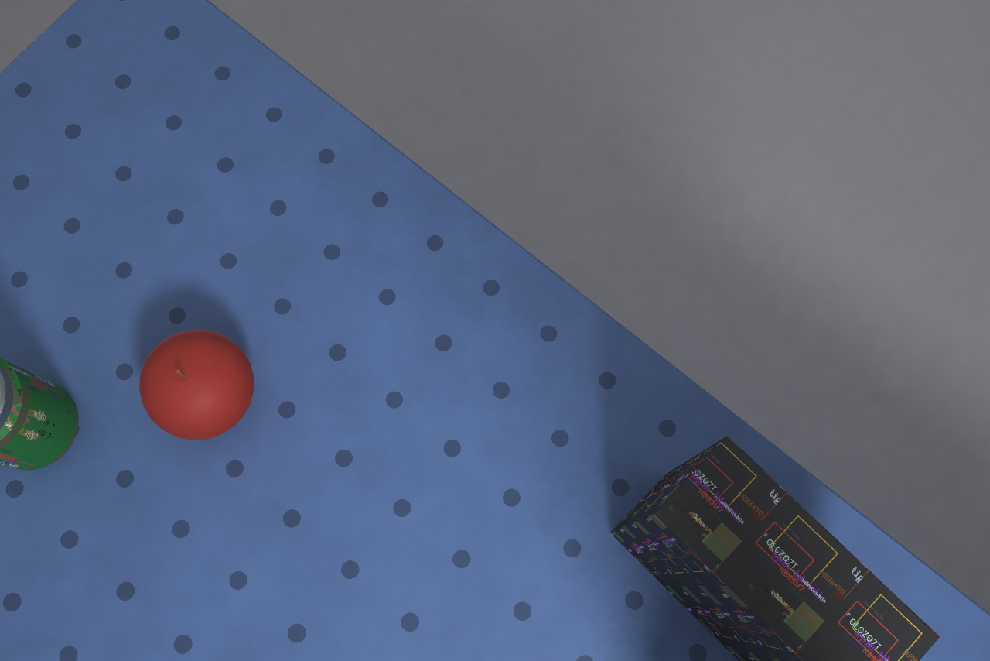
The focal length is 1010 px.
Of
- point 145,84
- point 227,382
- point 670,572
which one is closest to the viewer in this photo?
point 670,572

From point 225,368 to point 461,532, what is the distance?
0.699ft

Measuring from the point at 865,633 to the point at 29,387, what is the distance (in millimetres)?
559

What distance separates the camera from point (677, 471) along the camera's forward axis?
2.250ft

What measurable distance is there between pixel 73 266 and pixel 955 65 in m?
1.417

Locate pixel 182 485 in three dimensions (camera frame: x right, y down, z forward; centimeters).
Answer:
(-23.8, 11.8, 77.1)

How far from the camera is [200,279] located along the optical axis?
0.811m

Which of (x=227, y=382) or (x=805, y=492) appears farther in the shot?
(x=805, y=492)

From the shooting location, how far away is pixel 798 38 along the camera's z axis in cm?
165.0

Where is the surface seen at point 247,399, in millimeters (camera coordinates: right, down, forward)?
(-182, 51, 744)

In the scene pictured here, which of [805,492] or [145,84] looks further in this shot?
[145,84]

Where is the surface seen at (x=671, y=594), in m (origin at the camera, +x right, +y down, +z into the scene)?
(0.132, 0.197, 0.753)

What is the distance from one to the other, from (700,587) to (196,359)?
37.8 centimetres

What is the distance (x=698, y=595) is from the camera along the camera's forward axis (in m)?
0.657

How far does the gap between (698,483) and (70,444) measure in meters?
0.483

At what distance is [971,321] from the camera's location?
153.5 cm

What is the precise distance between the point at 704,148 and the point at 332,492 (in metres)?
1.033

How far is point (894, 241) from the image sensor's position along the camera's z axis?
1566 mm

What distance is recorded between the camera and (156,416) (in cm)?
72.4

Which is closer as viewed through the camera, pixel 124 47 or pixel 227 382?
pixel 227 382

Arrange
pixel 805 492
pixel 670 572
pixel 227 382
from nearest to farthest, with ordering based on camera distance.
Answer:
pixel 670 572 → pixel 227 382 → pixel 805 492

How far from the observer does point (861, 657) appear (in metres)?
0.545

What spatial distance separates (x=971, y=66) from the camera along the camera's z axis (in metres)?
1.639
